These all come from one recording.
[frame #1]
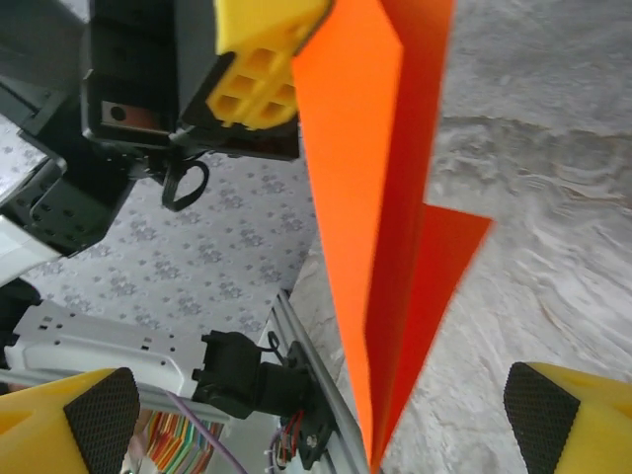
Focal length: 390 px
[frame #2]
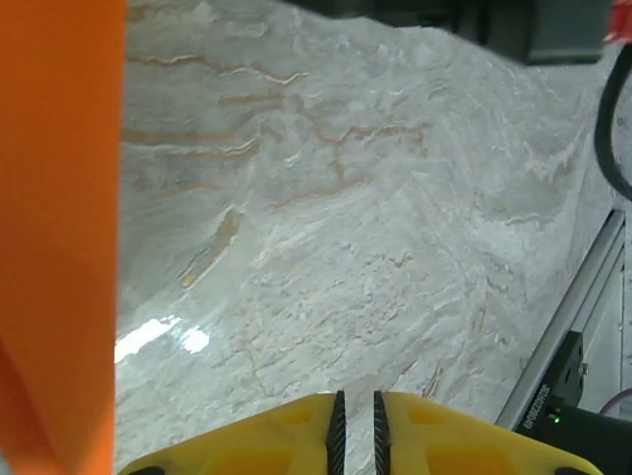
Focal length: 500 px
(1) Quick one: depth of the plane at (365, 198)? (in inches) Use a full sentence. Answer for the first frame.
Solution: The plane at (365, 198) appears at a camera distance of 4.2 inches.
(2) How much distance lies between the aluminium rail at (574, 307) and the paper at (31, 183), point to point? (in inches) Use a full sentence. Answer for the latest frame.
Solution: Between the aluminium rail at (574, 307) and the paper at (31, 183), the distance is 16.7 inches.
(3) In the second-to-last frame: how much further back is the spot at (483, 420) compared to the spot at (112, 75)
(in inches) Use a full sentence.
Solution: Taking the spot at (112, 75) as the reference, the spot at (483, 420) is farther away by 4.0 inches.
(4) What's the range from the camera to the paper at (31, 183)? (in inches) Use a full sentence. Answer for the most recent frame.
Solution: The z-distance from the camera to the paper at (31, 183) is 3.7 inches.
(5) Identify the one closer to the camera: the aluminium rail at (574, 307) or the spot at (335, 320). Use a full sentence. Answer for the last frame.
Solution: Out of the aluminium rail at (574, 307) and the spot at (335, 320), closest to the camera is the spot at (335, 320).
